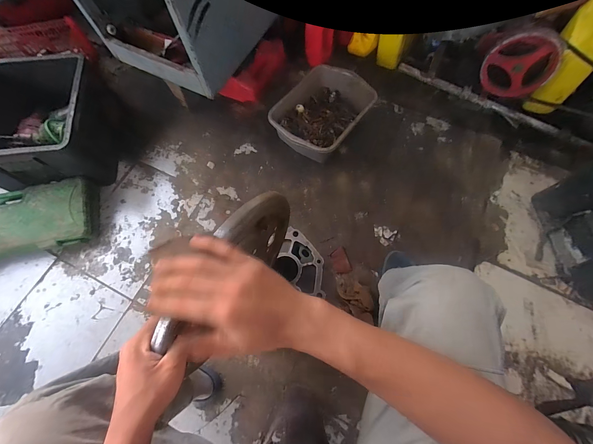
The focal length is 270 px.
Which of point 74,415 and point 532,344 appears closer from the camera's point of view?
point 74,415

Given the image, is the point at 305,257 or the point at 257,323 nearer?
the point at 257,323

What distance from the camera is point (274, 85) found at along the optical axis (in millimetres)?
1023

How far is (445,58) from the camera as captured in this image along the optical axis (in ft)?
2.962

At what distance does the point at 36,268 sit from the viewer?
33.19 inches

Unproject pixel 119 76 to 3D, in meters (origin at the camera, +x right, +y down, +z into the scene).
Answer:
(-0.734, -0.601, 1.102)

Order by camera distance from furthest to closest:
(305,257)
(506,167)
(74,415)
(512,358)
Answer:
(506,167)
(512,358)
(305,257)
(74,415)

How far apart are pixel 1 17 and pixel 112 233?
1012 mm

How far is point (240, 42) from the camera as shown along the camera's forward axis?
0.806 m

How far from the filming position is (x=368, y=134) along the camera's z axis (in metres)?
0.958

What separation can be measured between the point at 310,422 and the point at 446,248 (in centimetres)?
63.1

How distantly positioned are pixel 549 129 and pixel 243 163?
3.257ft

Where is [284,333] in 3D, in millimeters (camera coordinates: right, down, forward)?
(-11, 106, 252)

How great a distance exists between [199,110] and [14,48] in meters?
0.808

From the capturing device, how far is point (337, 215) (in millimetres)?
896

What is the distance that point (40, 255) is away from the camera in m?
0.851

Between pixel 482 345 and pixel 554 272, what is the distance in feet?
2.504

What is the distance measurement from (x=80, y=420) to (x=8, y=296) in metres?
0.811

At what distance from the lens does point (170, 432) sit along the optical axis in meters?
0.386

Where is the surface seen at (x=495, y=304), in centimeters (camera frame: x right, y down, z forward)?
(23.9, 9.9, 32.0)

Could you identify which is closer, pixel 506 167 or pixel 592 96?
pixel 592 96

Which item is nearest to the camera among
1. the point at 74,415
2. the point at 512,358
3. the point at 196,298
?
the point at 196,298

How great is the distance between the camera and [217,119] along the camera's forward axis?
1.029m
